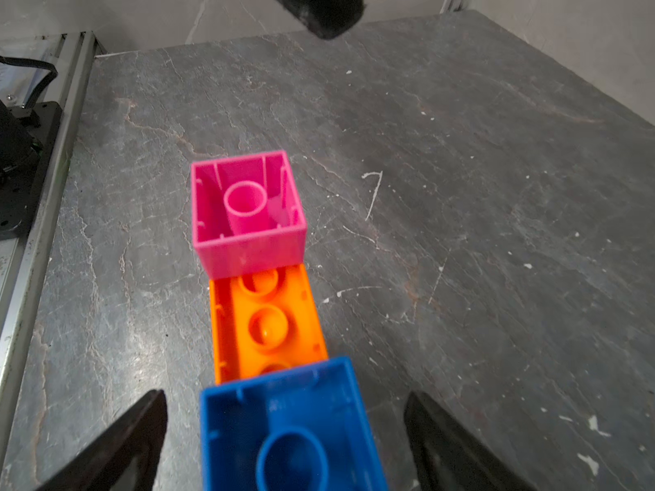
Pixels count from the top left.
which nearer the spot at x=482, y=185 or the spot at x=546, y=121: The spot at x=482, y=185
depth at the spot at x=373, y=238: 10.5 in
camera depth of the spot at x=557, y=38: 19.4 in
